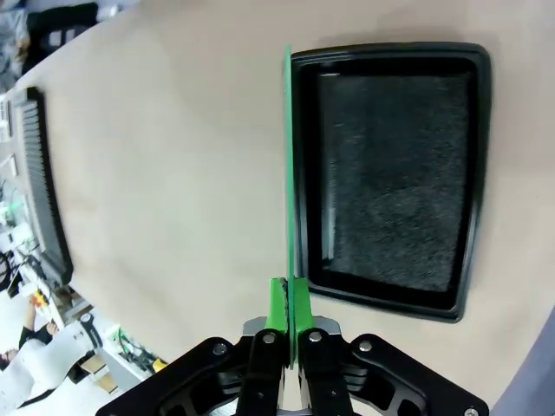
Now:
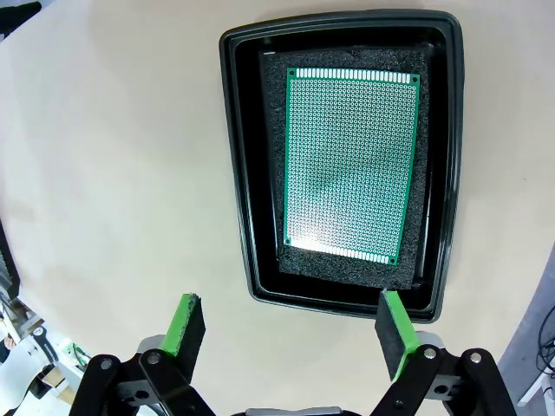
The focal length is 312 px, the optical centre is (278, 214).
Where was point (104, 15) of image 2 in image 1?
[172, 28]
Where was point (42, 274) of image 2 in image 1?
[99, 263]
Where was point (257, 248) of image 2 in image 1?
[309, 247]
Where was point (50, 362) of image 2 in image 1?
[93, 348]
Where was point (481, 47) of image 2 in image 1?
[514, 73]
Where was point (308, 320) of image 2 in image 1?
[352, 316]
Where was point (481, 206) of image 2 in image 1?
[511, 219]
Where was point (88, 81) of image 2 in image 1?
[158, 88]
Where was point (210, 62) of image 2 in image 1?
[274, 80]
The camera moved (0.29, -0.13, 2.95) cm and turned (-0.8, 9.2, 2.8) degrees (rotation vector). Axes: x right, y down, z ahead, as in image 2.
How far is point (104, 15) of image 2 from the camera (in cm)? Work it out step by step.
Match in image 1: (172, 28)
Lens distortion: too large to triangulate
Depth by eye ≈ 22.6 cm
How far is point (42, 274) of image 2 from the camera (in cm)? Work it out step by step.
Match in image 1: (99, 263)
Lens distortion: too large to triangulate
Depth by eye ≈ 46.4 cm
